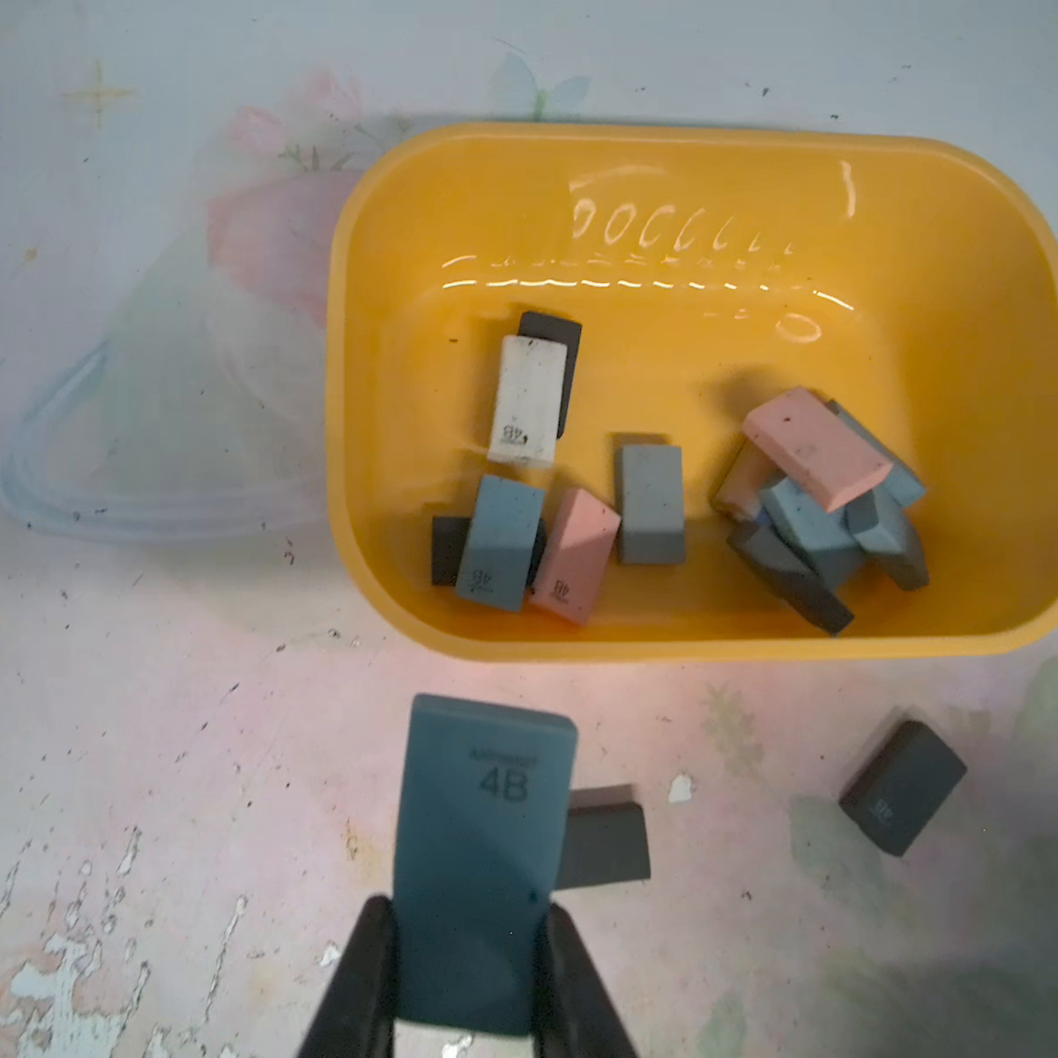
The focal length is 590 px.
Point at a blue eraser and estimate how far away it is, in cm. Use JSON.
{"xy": [484, 791], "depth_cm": 8.2}
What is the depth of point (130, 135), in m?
0.255
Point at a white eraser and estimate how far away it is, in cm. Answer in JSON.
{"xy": [532, 361], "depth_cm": 22.3}
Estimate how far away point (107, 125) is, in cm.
25.5
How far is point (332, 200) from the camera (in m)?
0.256
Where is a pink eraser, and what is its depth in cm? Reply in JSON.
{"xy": [814, 446], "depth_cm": 21.3}
